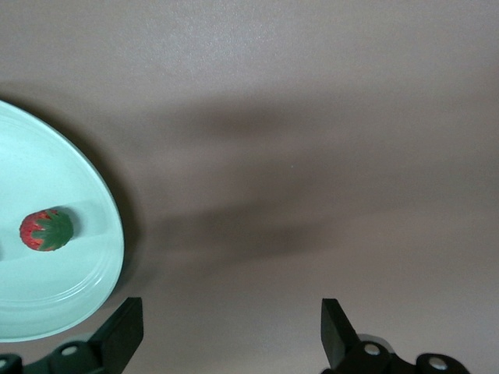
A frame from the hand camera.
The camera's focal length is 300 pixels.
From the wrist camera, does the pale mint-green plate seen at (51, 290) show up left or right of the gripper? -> Left.
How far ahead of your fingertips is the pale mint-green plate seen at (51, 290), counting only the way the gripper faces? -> ~8.6 centimetres.
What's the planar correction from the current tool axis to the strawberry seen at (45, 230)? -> Left by 13.5 centimetres and up by 3.0 centimetres.
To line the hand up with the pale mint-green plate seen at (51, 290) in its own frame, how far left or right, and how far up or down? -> Left by 16.0 centimetres and down by 3.0 centimetres.
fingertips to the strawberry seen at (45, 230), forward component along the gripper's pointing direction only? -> ~4.9 centimetres.
